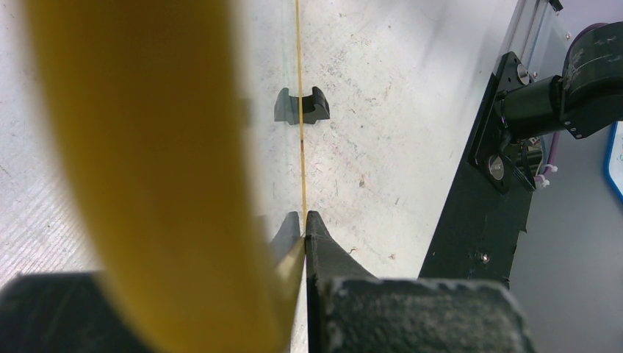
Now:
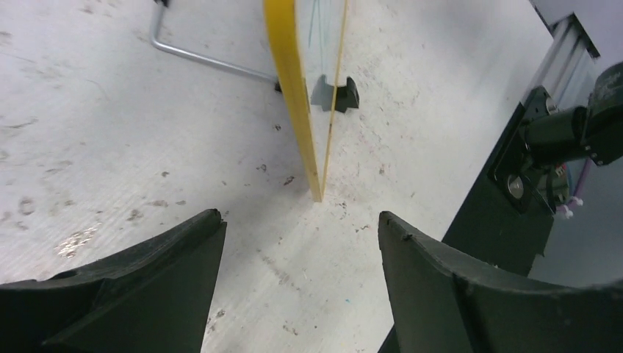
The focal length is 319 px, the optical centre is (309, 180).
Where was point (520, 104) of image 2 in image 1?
[492, 76]
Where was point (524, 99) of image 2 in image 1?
[495, 69]
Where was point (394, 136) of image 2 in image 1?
[371, 139]
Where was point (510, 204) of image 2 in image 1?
[492, 187]
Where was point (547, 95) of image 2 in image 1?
[518, 62]
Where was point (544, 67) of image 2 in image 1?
[512, 28]
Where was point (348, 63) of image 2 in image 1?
[310, 63]
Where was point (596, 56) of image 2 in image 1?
[559, 8]
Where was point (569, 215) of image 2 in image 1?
[546, 184]
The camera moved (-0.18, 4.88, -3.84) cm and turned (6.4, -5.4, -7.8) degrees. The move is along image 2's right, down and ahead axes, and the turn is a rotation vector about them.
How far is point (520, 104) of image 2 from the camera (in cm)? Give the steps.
Same point in image 1: (492, 76)
Lens distortion: small
Without the rotation = (492, 76) rotated by (-6.4, 5.4, 7.8) degrees = (540, 137)
Disparity in y = 137 - 104 = 33 px
Pixels from centre = 137 - 180 = -43 px
Depth = (focal length × move down - pixels from centre × move ahead) / disparity = (319 × 4.88 - (-43) × (-3.84)) / 33 = (1556.72 - 165.12) / 33 = 1391.6 / 33 = 42.2 cm
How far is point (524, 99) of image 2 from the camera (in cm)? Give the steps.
Same point in image 1: (495, 69)
Lens distortion: small
Without the rotation = (495, 69) rotated by (-6.4, 5.4, 7.8) degrees = (543, 131)
Disparity in y = 131 - 99 = 32 px
Pixels from centre = 131 - 180 = -49 px
Depth = (focal length × move down - pixels from centre × move ahead) / disparity = (319 × 4.88 - (-49) × (-3.84)) / 32 = (1556.72 - 188.16) / 32 = 1368.56 / 32 = 42.8 cm
